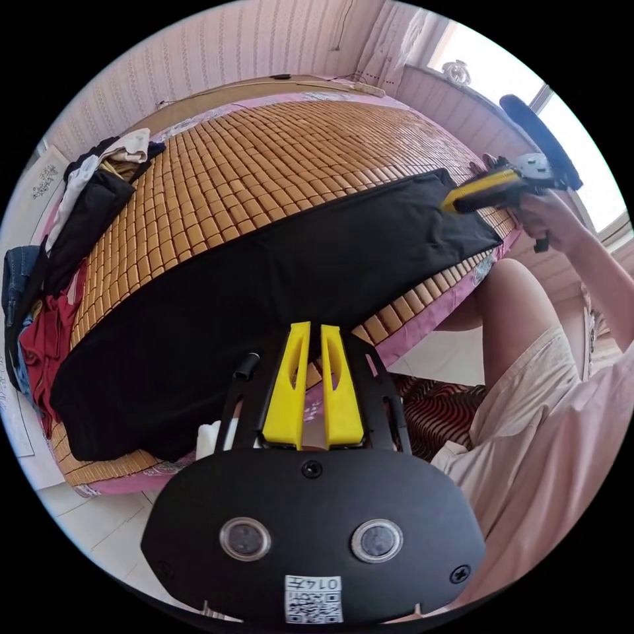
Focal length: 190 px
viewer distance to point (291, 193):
23.7 cm.
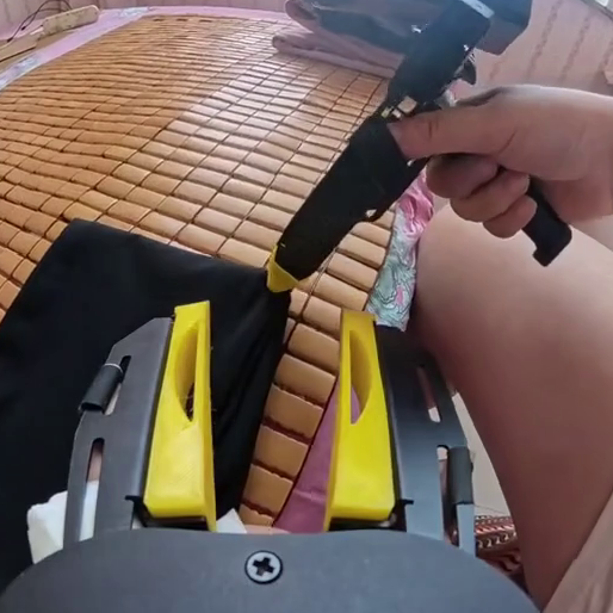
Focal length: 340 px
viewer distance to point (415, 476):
6.8 cm.
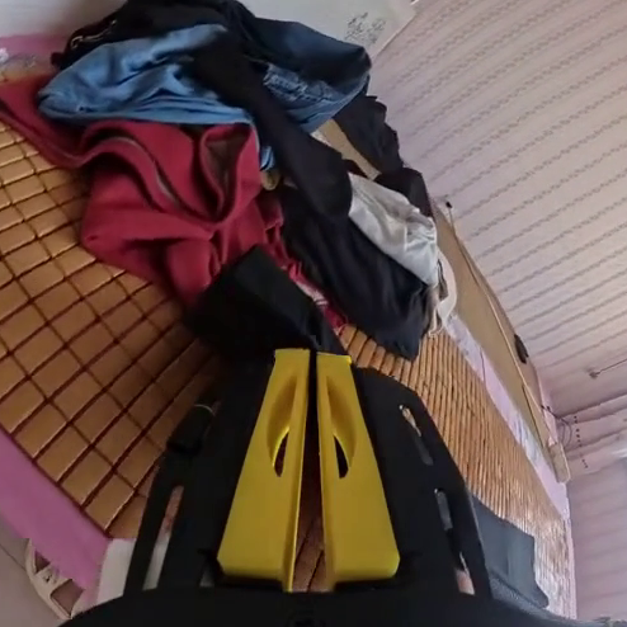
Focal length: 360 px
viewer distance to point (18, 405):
14.4 cm.
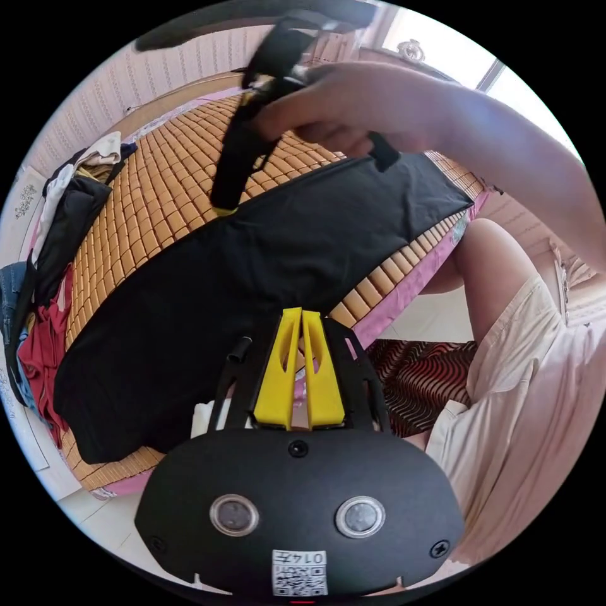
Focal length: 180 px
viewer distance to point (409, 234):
21.6 cm.
